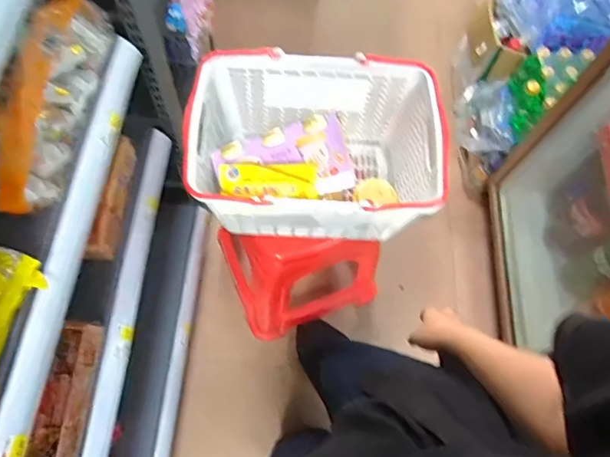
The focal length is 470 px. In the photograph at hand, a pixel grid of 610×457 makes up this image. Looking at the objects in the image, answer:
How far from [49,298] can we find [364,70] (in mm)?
662

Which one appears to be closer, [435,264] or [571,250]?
[571,250]

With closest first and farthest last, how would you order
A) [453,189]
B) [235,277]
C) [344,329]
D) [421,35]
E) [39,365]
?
[39,365] < [235,277] < [344,329] < [453,189] < [421,35]

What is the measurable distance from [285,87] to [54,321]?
1.971ft

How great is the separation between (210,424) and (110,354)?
544 millimetres

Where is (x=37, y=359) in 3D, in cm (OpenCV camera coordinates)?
(-32.6, 15.9, 56.8)

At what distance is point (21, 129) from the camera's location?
57.4 cm

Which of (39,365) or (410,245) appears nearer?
(39,365)

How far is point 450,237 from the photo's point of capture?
1.536 m

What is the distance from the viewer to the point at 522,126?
1333 mm

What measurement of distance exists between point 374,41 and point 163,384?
5.144 feet

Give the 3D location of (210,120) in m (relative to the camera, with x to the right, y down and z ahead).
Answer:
(-0.179, -0.206, 0.887)

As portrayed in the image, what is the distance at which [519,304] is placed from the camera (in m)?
1.276

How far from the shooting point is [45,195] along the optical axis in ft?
1.927

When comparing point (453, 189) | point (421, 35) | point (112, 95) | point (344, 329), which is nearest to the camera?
point (112, 95)

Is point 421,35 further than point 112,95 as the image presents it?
Yes

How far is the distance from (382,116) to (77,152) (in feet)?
1.977

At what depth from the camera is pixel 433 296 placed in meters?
1.488

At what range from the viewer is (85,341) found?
76.5 centimetres

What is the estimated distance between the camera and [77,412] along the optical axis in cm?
74.0

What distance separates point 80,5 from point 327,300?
1.004 metres

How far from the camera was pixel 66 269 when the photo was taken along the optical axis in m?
0.605

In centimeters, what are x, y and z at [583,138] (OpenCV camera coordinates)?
(74.1, -24.0, 124.2)
